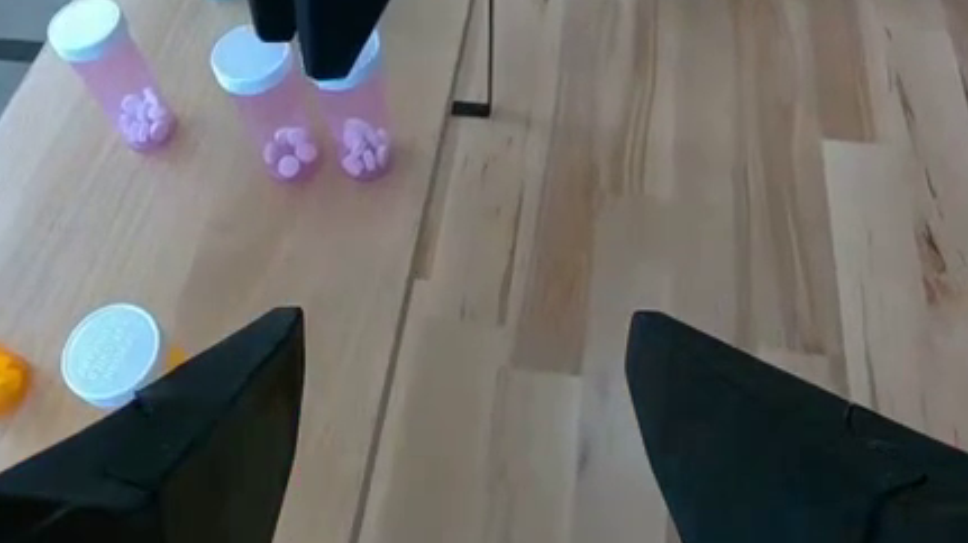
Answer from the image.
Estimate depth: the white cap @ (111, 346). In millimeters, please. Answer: About 188mm from the camera.
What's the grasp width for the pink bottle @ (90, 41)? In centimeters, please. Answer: Somewhere near 2.3cm.
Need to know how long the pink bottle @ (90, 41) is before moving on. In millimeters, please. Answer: Roughly 64mm.
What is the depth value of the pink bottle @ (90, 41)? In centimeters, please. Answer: 25.6cm.
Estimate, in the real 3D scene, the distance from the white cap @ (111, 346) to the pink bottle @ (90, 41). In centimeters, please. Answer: I'd say 12.3cm.
